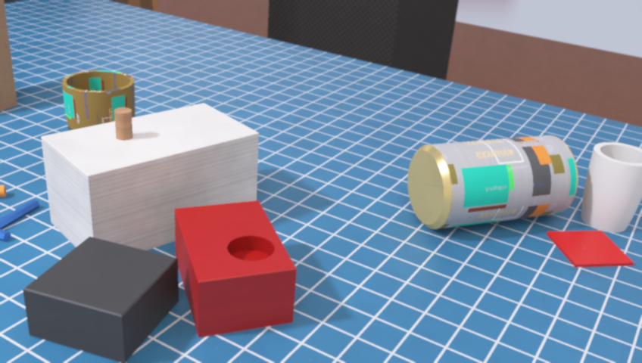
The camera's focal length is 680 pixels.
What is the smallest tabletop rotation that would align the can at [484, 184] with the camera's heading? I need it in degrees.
68°
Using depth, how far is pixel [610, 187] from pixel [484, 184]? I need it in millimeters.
109 millimetres
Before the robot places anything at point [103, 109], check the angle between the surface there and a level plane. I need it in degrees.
89°
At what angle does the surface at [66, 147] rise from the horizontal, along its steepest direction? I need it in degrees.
0°
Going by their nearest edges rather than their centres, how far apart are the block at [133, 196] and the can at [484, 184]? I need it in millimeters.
123 millimetres
